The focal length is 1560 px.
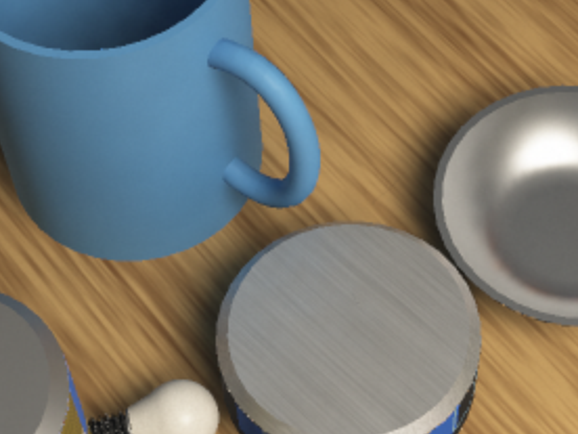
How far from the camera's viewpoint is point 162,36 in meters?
0.46

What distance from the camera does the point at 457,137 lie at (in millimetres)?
547

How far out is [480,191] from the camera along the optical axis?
554 mm

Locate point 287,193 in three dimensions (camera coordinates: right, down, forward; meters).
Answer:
(0.000, -0.008, 0.515)

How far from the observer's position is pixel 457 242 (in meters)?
0.53

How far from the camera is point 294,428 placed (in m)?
0.48

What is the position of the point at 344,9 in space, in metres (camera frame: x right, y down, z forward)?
(0.022, -0.081, 0.612)

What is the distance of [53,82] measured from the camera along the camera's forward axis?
0.47 meters

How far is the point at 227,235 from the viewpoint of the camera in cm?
55.9

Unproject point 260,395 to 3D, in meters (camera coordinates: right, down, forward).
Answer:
(-0.009, 0.055, 0.486)

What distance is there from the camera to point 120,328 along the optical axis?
0.54 m

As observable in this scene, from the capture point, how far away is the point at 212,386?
0.53 meters
